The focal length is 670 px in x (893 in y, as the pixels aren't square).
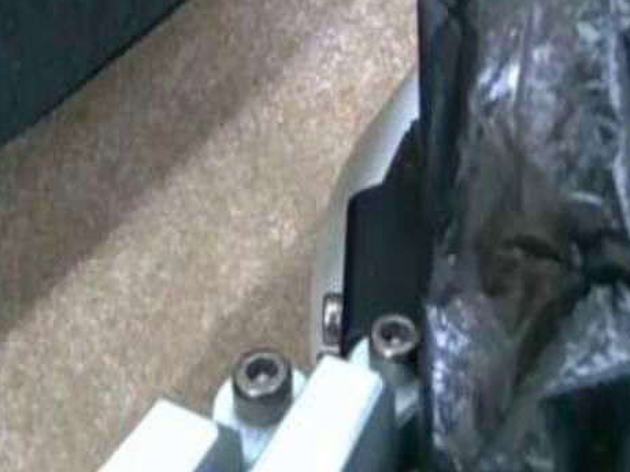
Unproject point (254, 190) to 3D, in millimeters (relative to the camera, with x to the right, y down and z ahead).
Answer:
(-41, -23, 459)

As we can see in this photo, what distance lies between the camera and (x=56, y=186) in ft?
1.414

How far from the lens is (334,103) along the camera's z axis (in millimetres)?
489

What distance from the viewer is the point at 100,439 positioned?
15.86 inches

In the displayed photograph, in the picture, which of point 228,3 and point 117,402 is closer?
point 117,402

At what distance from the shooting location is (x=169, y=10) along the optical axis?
0.259m

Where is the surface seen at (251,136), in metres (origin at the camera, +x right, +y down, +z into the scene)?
(-0.044, -0.053, 0.468)

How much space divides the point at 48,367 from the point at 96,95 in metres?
0.135

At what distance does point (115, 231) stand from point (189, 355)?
7.5cm

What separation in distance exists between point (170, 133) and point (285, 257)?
10.0 cm

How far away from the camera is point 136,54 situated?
463 millimetres

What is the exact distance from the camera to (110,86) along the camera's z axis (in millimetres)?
454

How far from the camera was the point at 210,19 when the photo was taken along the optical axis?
48.1 centimetres

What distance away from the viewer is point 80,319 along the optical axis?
0.416 m

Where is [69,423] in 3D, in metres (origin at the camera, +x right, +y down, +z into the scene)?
(-0.140, 0.080, 0.401)

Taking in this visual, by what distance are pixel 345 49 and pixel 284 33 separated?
4.8 centimetres

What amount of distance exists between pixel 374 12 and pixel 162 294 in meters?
0.229

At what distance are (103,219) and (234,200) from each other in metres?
0.083

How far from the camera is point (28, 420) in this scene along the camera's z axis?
1.302ft
